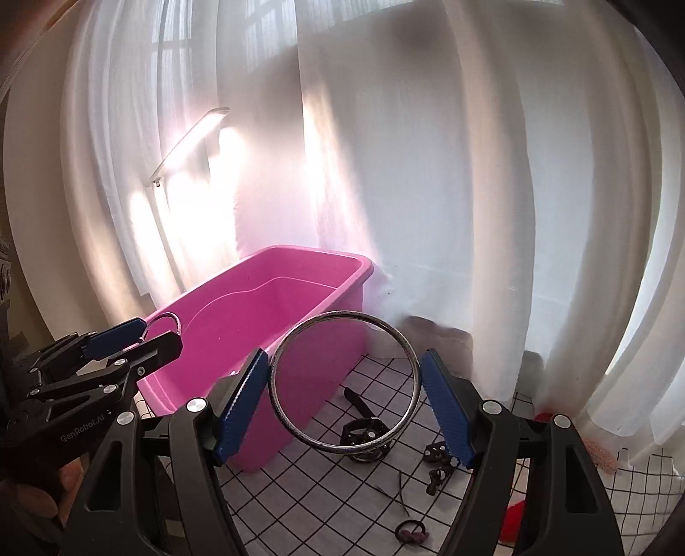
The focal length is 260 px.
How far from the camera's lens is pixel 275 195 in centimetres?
47.2

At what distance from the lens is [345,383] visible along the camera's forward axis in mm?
435

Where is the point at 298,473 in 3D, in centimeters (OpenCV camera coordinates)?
(-6.3, 25.0, 29.8)

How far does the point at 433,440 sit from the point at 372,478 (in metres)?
0.102

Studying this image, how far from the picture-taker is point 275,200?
0.477 m

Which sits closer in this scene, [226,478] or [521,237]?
[521,237]

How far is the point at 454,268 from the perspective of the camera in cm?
35.7

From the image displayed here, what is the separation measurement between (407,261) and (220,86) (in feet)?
1.458

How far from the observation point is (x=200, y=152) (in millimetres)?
537

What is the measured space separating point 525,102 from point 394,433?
32.8cm

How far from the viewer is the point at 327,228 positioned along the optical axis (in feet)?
1.425

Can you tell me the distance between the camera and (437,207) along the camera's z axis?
13.01 inches

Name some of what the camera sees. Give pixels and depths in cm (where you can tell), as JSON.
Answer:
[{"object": "thicker silver ring bangle", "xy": [344, 383]}, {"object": "tub", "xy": [246, 320], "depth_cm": 49.8}, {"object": "checked table", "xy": [334, 491], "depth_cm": 27.1}]

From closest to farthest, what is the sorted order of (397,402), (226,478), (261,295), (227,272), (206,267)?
(226,478), (397,402), (227,272), (261,295), (206,267)

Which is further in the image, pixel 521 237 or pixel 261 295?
pixel 261 295

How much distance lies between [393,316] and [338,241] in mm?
156

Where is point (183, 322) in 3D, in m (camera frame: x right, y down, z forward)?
(-0.272, 0.051, 0.387)

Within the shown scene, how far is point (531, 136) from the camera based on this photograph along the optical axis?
19.6cm
